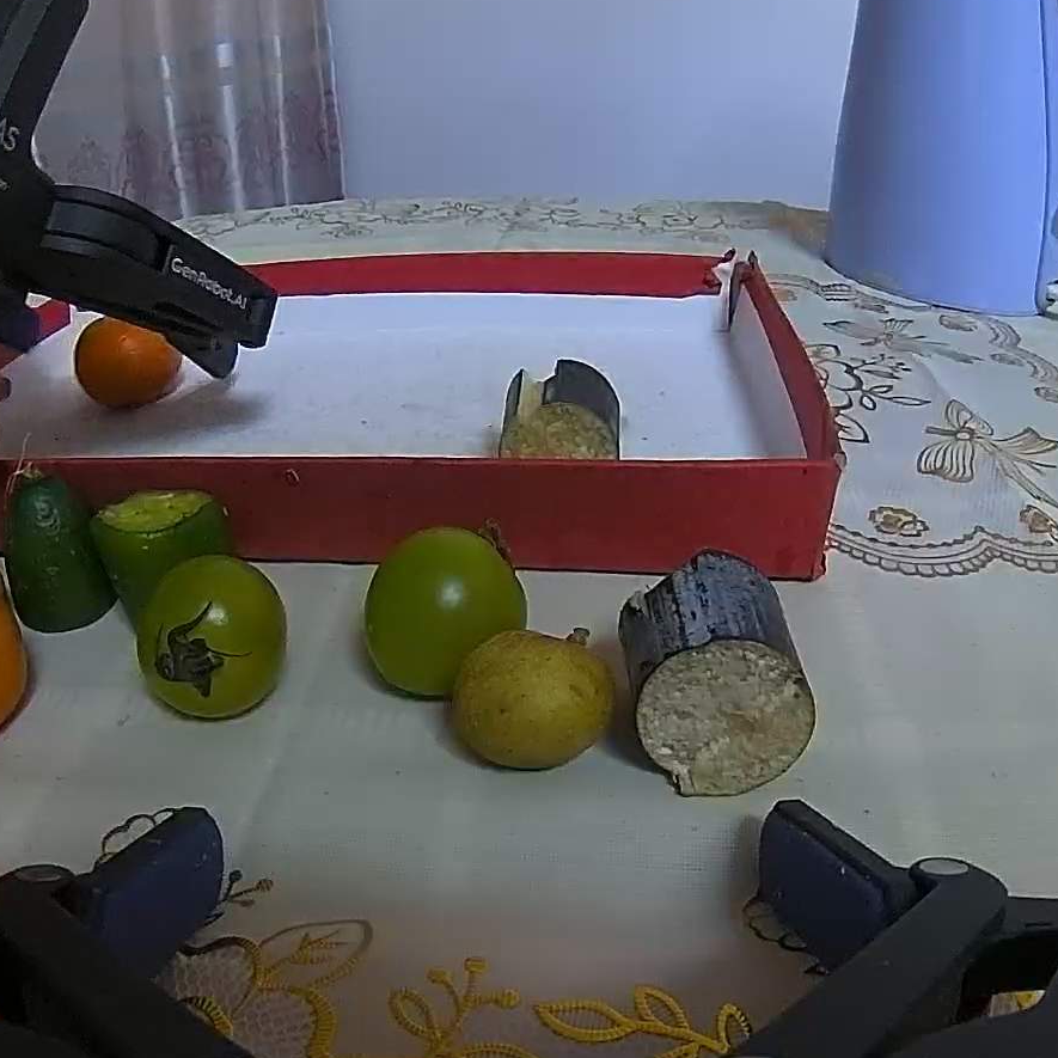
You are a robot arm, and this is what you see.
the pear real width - 1.3 inches
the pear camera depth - 6.5 inches
